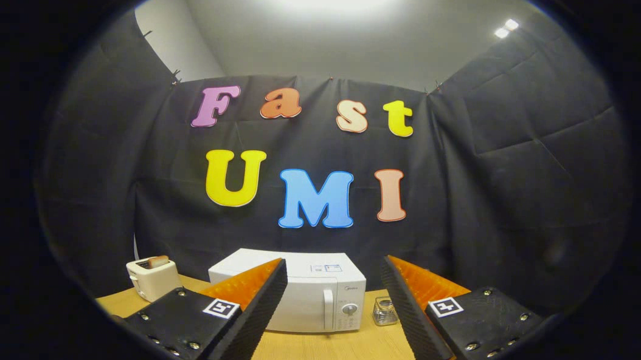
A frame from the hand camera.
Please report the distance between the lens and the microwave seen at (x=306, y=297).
around 382 mm
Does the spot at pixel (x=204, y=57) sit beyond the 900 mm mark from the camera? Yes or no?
yes
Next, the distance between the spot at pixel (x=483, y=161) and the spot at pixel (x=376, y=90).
around 799 mm
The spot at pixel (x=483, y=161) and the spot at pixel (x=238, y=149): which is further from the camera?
the spot at pixel (x=238, y=149)
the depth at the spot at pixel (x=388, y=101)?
around 1073 mm
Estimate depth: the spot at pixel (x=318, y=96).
around 1048 mm
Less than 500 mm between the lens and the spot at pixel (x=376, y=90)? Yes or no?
no
